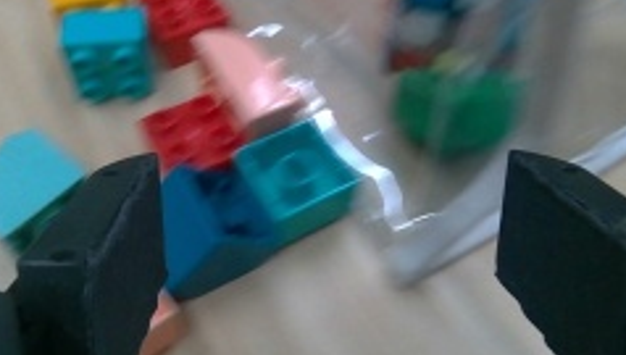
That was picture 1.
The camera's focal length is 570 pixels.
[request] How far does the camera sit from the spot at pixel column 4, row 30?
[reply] 25.0 cm
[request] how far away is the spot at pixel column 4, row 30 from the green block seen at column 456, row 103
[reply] 20.1 cm
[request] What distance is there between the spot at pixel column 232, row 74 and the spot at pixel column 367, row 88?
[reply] 6.8 cm
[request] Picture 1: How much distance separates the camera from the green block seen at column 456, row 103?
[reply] 20.5 cm
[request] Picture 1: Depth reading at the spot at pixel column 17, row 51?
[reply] 24.4 cm
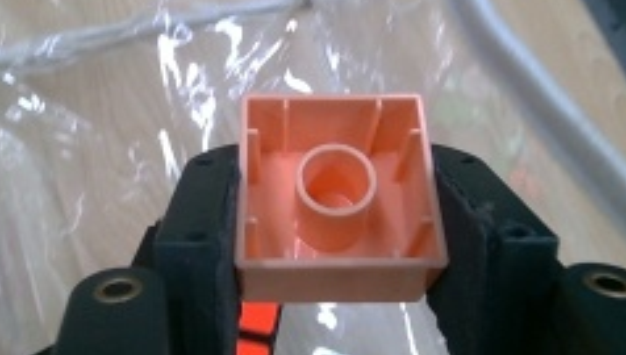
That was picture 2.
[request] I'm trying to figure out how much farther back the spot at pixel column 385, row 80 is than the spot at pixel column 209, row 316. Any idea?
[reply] 26.3 cm
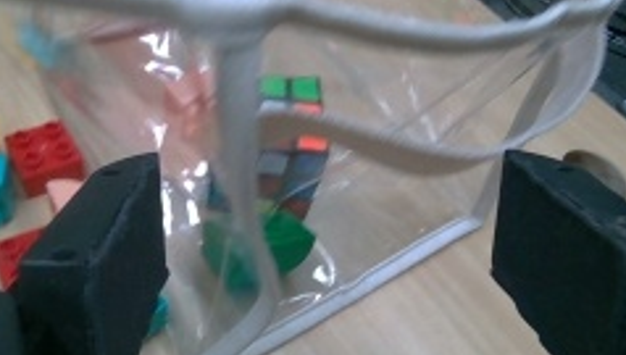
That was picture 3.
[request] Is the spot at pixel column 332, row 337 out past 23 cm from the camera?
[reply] Yes
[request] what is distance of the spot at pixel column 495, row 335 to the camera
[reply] 31.4 cm
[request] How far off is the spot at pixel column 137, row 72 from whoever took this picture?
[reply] 36.9 cm
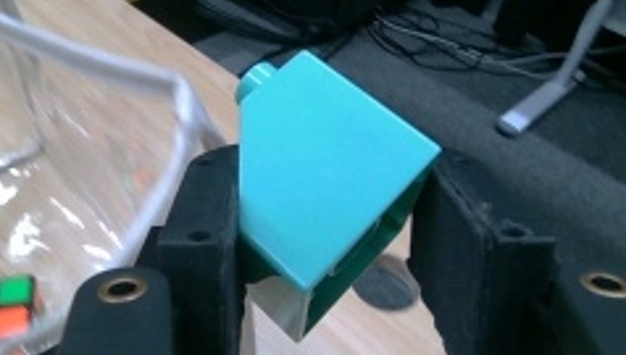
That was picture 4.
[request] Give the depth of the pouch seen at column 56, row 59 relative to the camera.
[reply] 19.0 cm
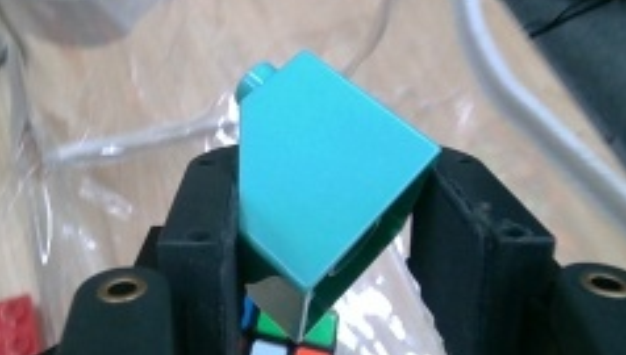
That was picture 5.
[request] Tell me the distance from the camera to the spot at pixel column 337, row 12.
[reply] 43.0 cm
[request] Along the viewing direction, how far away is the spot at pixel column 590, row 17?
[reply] 154.6 cm
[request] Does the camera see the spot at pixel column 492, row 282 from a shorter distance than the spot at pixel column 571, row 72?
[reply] Yes
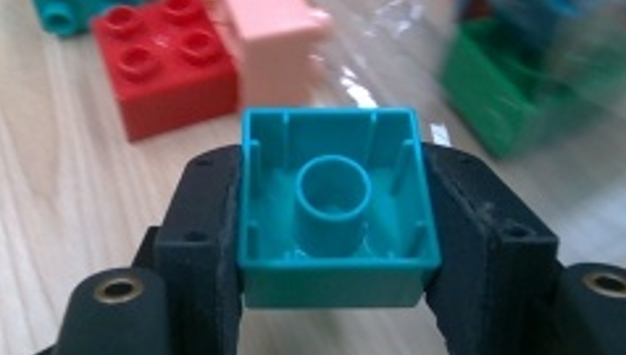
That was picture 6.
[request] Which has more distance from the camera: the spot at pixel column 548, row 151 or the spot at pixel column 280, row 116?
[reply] The spot at pixel column 548, row 151
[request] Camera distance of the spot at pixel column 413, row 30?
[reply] 18.5 cm
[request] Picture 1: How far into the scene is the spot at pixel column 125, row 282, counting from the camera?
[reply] 7.7 cm
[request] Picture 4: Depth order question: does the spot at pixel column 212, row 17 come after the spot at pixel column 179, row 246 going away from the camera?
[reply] Yes
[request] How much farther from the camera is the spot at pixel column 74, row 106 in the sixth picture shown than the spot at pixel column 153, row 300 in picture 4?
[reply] 9.4 cm
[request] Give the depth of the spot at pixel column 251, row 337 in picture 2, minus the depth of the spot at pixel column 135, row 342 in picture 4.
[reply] 16.0 cm
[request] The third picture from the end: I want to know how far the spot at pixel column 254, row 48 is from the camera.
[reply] 173.0 cm
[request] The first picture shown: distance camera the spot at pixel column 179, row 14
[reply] 23.3 cm
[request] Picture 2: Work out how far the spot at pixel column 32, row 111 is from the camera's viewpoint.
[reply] 27.5 cm
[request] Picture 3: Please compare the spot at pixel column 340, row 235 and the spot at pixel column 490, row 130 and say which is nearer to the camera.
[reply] The spot at pixel column 340, row 235
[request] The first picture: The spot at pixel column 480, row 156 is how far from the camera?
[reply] 23.2 cm
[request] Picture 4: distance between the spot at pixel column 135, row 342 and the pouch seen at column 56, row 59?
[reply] 16.2 cm
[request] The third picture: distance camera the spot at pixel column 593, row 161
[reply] 42.5 cm
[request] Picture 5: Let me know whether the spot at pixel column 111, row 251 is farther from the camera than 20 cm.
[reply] Yes
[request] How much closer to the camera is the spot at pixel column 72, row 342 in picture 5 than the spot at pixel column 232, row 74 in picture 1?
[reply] 14.8 cm
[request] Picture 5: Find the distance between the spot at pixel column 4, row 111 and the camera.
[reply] 32.8 cm
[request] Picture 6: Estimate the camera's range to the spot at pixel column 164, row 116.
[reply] 14.8 cm
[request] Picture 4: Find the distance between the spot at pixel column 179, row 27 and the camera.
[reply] 173.3 cm
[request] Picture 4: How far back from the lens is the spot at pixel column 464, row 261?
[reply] 7.7 cm
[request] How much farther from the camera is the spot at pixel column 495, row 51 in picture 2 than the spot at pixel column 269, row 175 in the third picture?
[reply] 6.5 cm
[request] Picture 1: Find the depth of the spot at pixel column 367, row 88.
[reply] 24.8 cm
